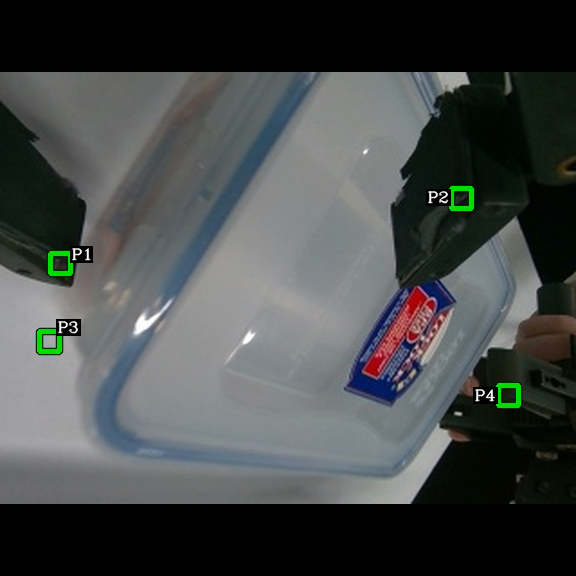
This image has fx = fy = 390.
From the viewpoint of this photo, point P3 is 0.132 m away.
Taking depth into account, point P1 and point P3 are 0.061 m apart.
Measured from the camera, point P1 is 0.086 m away.
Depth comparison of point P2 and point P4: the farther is point P4.
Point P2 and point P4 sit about 0.147 m from each other.
